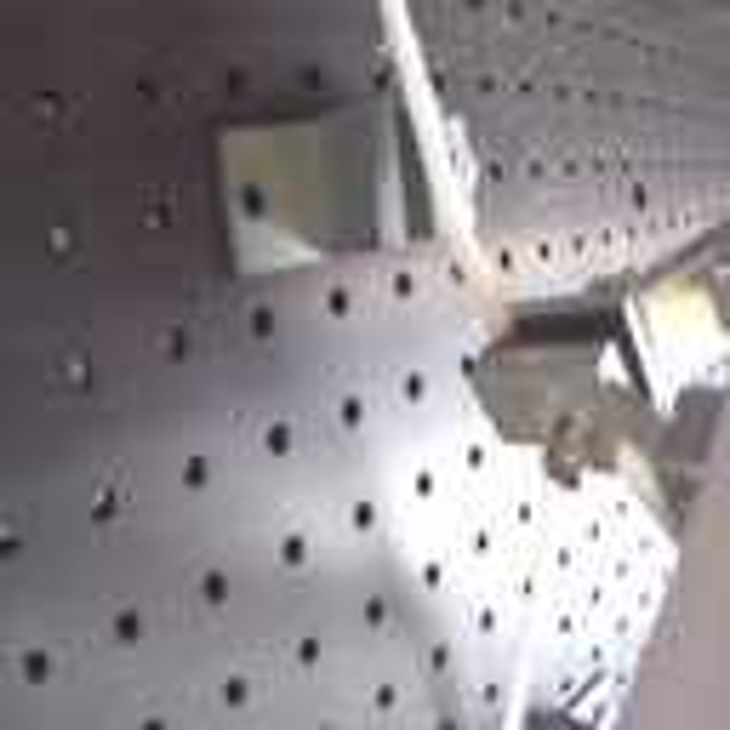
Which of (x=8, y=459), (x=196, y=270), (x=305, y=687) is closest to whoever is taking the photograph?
(x=8, y=459)

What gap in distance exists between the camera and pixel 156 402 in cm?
14.1

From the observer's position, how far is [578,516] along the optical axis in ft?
0.814

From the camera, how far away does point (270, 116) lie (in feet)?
0.510

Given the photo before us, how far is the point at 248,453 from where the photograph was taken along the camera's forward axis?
0.156m

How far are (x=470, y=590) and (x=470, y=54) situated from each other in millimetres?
144

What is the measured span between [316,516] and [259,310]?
0.047 m

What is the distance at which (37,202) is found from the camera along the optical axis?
0.121m

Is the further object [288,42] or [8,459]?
[288,42]

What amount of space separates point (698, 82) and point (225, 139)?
1.035 ft

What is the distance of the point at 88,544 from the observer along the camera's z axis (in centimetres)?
13.1

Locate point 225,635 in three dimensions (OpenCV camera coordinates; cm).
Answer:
(-3.9, 5.4, 15.3)

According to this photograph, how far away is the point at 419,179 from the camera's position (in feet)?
0.520

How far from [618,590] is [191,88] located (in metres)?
0.255

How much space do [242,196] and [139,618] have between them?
0.284 feet

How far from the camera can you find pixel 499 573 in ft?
0.714

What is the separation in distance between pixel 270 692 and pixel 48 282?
104mm

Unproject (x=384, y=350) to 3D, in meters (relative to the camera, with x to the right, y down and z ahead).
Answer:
(0.004, -0.004, 0.182)

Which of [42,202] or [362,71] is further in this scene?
[362,71]

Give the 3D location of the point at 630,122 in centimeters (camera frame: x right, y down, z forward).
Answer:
(12.8, -9.1, 26.7)

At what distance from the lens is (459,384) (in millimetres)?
201

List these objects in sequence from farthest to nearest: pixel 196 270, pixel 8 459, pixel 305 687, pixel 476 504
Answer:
pixel 476 504 → pixel 305 687 → pixel 196 270 → pixel 8 459
